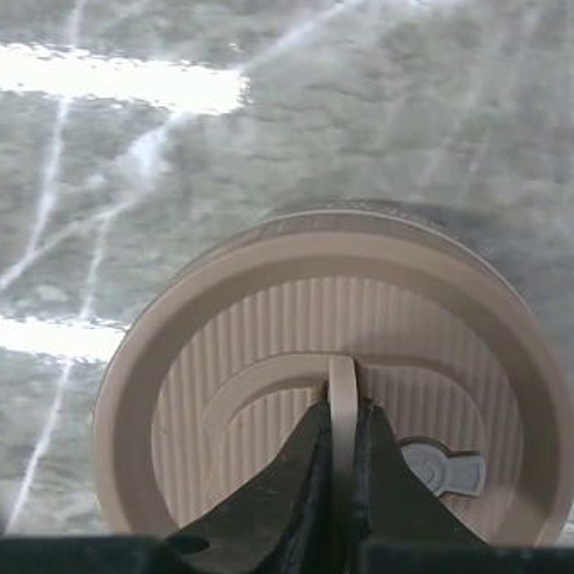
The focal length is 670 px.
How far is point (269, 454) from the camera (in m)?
0.154
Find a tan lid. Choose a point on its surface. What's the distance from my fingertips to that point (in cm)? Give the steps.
Where the fingertips would meet: pixel (346, 421), depth ≈ 14.9 cm
Tan lid: pixel (220, 367), depth ≈ 14.8 cm
Ahead = object depth − fingertip depth = 14.8 − 14.9 = -0.1 cm
Right of the fingertips ≈ -2.8 cm
Down from the fingertips ≈ -1.2 cm
Total distance = √(ahead² + right² + down²) = √((-0.1)² + (-2.8)² + (-1.2)²) = 3.0 cm
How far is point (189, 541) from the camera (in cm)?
7.6
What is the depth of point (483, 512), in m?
0.169
